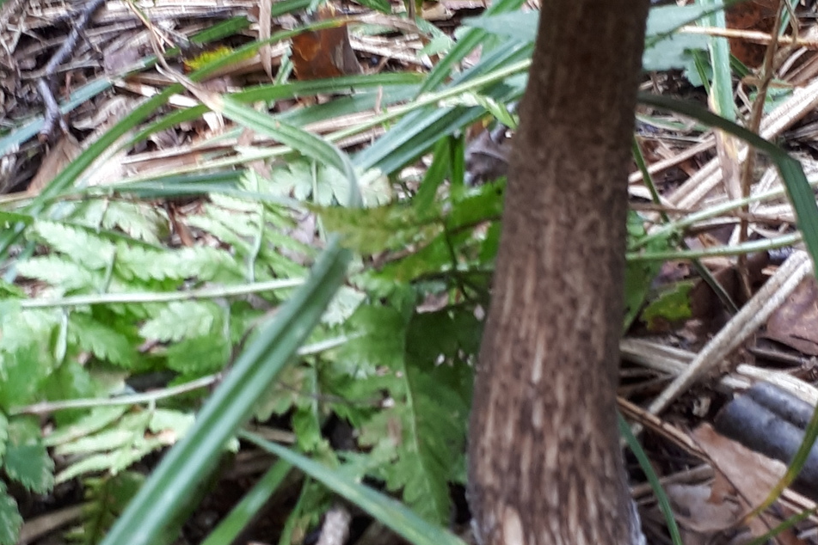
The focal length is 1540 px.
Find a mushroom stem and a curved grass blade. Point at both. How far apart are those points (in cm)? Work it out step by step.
Mushroom stem: at (565, 301), depth ~ 23.7 cm
Curved grass blade: at (812, 248), depth ~ 21.9 cm
Gap across the image ~ 3.4 cm
Depth gap = 23.7 - 21.9 = 1.8 cm
Straight-line distance = sqrt(gap across the image**2 + depth gap**2) = sqrt(3.4**2 + 1.8**2) = 3.8 cm
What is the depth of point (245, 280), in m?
0.258
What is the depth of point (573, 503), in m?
0.242
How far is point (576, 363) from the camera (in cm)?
23.9
